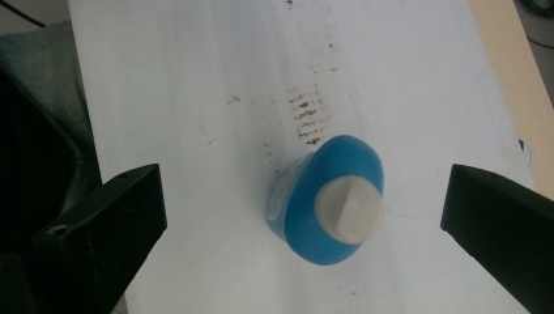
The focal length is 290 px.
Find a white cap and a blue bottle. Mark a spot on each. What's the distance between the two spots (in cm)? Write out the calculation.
White cap: pixel (349, 200), depth ≈ 12.8 cm
Blue bottle: pixel (324, 207), depth ≈ 13.7 cm
Offset in the image plane ≈ 1.1 cm
Depth offset = 13.7 − 12.8 = 0.9 cm
Total distance = √(offset in the image plane² + depth offset²) = √(1.1² + 0.9²) = 1.4 cm
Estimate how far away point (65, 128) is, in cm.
41.8
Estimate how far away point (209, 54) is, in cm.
33.6
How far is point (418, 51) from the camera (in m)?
0.365
